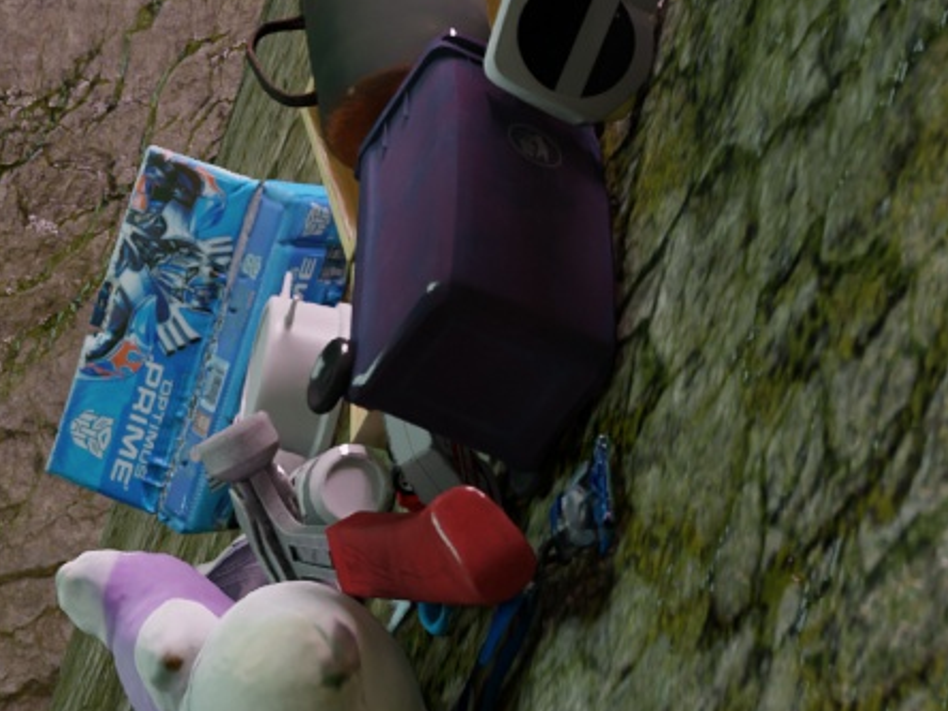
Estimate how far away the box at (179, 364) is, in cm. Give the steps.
Endpoints: (293, 181), (176, 533)
True size ~ 24.9 cm
Size in pixels = sqrt((293 - 176)**2 + (533 - 181)**2) = 371 px
Focal length ~ 1960 px
Depth = focal length * true size / size in pixels = 1960 * 24.9 / 371 = 131.5 cm
